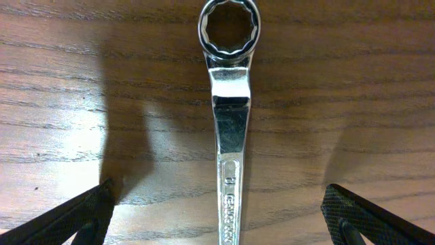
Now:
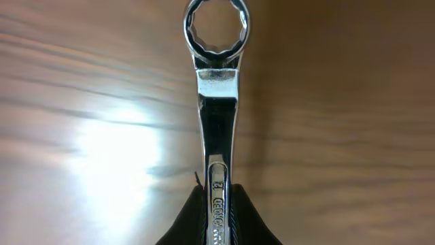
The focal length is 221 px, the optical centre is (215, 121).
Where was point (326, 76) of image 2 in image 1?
[256, 57]
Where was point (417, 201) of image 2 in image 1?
[419, 219]
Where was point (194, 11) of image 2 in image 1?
moved
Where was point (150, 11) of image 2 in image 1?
out of view
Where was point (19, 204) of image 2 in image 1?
out of view
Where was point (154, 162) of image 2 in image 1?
[30, 209]
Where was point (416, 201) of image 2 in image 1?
[418, 218]
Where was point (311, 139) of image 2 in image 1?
[253, 156]
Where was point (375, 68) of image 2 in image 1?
[337, 35]
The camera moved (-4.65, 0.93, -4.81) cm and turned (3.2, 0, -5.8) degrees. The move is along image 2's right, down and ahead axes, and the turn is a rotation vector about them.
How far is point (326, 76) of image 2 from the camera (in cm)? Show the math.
Same point in image 1: (256, 57)
Lens distortion: small
With the camera's turn undone = (256, 57) rotated by (-3.2, 0, 5.8) degrees = (261, 75)
Shift in x = 261 - 326 = -65 px
Pixels from centre = 261 - 215 = 46 px
Depth = (focal length * move right - pixels from centre * move ahead) / shift = (221 * (-4.65) - 46 * (-4.81)) / (-65) = (-1027.65 - (-221.26)) / (-65) = -806.39 / (-65) = 12.4 cm
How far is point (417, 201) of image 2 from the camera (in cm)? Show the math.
Same point in image 1: (419, 219)
Lens distortion: small
With the camera's turn undone = (419, 219) rotated by (-3.2, 0, 5.8) degrees = (413, 255)
Shift in y = 255 - 201 = 54 px
Pixels from centre = 255 - 121 = 134 px
Depth = (focal length * move down - pixels from centre * move ahead) / shift = (221 * 0.93 - 134 * (-4.81)) / 54 = (205.53 - (-644.54)) / 54 = 850.07 / 54 = 15.7 cm
